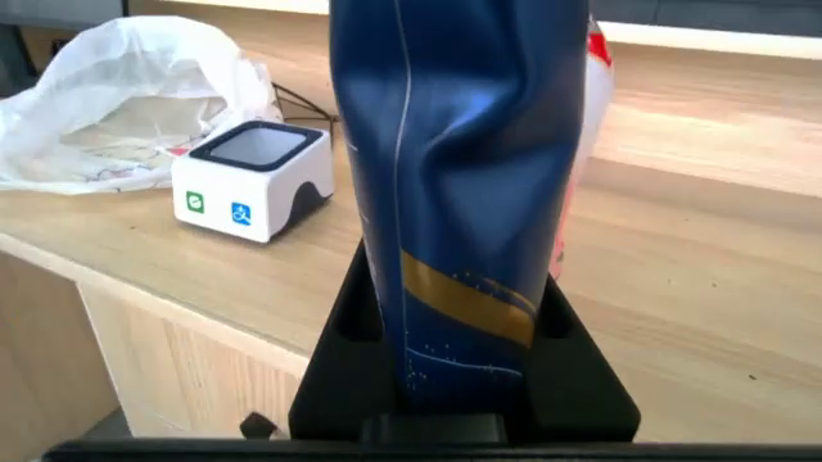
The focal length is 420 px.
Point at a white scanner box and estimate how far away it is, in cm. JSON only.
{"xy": [252, 180], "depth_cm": 31.8}
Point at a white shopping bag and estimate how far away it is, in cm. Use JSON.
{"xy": [149, 84], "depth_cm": 60.3}
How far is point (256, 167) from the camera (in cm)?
33.0
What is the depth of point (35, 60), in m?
0.783
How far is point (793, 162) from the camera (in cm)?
47.7
